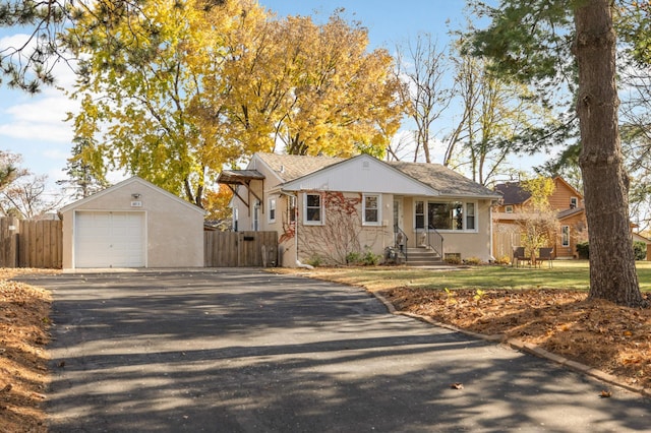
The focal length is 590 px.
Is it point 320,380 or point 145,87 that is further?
point 145,87

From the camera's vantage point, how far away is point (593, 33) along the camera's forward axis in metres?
9.02

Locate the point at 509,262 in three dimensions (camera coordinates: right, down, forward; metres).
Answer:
(8.40, 2.12, 27.06)

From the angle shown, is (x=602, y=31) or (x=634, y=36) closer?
(x=602, y=31)

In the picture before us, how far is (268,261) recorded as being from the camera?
79.3ft

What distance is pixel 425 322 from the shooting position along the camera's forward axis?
8891 mm

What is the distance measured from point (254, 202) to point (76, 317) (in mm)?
19087

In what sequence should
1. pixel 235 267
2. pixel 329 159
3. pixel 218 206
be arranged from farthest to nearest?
pixel 218 206 > pixel 329 159 > pixel 235 267

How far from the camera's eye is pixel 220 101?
30938mm

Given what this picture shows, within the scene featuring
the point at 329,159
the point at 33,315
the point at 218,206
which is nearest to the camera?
the point at 33,315

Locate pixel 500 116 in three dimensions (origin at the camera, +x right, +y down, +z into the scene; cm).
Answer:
(1108, -633, 3734)

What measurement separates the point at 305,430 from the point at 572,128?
11711 mm

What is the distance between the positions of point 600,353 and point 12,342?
21.3ft

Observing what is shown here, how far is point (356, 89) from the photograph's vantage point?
112 feet

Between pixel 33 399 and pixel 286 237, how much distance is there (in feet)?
61.4

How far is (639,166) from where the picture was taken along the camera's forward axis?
1571cm

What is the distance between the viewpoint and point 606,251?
8.93 meters

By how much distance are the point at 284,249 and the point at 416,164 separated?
892cm

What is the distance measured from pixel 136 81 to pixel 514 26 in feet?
82.5

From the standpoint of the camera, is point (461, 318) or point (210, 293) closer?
point (461, 318)

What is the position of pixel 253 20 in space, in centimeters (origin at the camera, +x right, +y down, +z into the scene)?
(-385, -1052, 3177)

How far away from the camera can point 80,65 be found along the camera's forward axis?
1009 cm

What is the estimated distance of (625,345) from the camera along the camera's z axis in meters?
6.64
